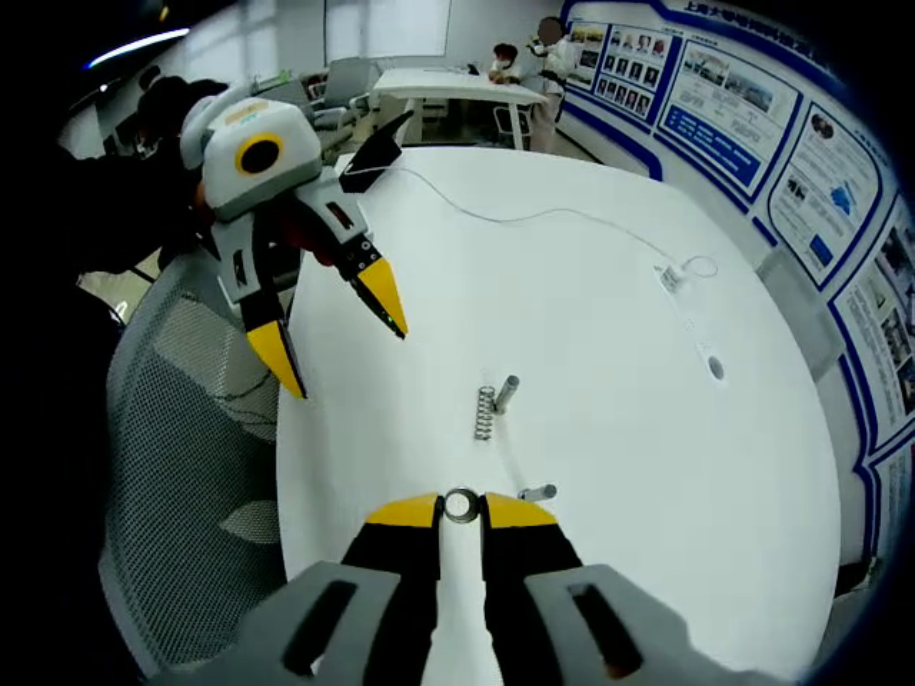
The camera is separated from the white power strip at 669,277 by 41.0 cm.
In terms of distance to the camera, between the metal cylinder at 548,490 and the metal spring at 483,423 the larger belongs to the metal spring.
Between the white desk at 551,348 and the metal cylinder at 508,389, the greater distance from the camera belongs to the white desk.
